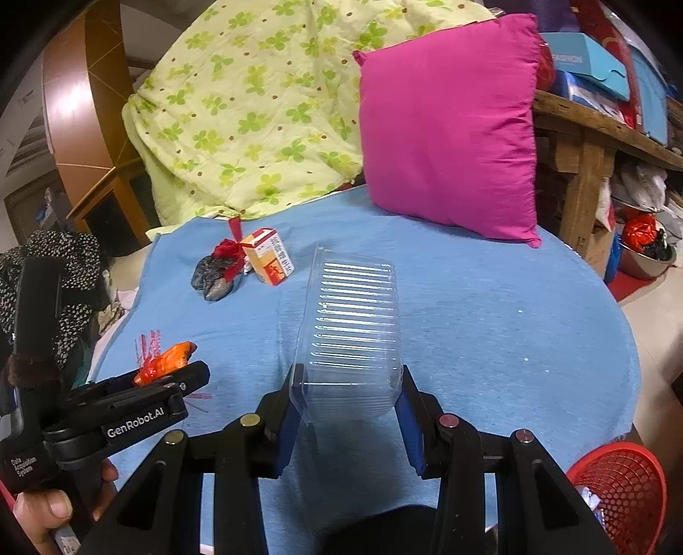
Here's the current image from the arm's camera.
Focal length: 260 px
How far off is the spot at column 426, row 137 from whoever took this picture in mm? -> 319 mm.
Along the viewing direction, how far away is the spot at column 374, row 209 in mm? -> 563 mm.
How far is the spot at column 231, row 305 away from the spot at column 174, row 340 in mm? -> 128 mm.
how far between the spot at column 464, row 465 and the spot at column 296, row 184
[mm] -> 928 mm.
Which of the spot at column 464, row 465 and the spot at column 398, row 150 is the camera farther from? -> The spot at column 398, row 150.
